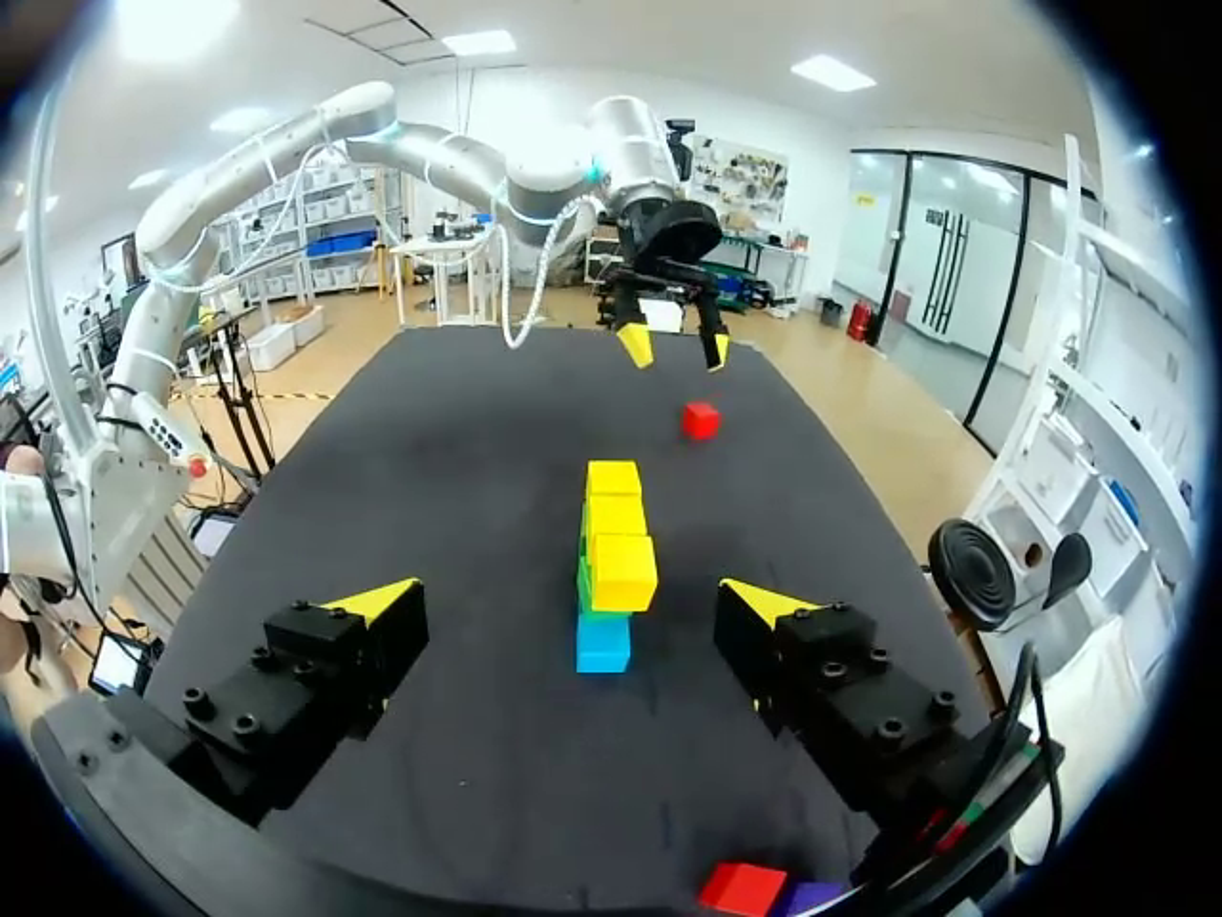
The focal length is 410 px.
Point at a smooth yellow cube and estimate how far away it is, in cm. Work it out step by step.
Location: (613, 514)
Edge pixels: (585, 515), (644, 515)
Size in pixels = 644 - 585 = 59 px
Real size ≈ 3.3 cm
Depth = focal length * real size / size in pixels = 410 * 3.3 / 59 = 22.9 cm
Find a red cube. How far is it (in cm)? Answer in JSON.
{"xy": [701, 419], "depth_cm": 43.8}
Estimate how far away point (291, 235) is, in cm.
329.4
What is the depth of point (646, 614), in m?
0.265
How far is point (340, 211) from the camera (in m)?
3.223
